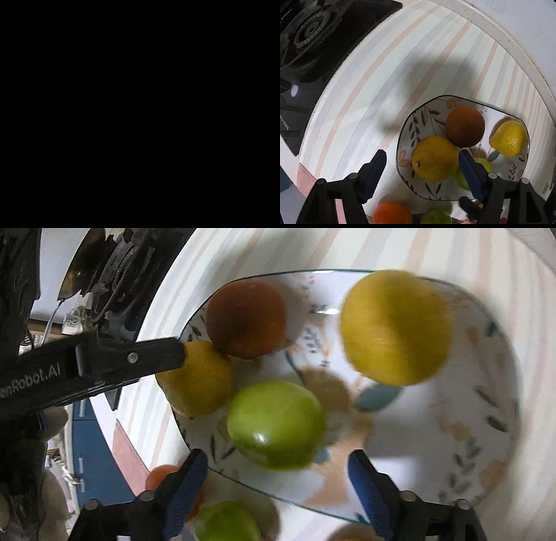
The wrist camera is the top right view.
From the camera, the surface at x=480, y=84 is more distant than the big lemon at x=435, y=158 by 7 centimeters.
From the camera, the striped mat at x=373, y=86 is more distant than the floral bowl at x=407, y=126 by 3 centimeters.
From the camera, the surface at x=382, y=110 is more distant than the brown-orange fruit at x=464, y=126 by 4 centimeters.
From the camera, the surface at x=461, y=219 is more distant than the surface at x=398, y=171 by 3 centimeters.
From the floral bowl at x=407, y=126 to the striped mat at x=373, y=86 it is 8 centimeters.
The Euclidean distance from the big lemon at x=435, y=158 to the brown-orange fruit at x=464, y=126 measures 5 centimeters.
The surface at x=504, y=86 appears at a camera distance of 21 centimeters.
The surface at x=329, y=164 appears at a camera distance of 16 centimeters.
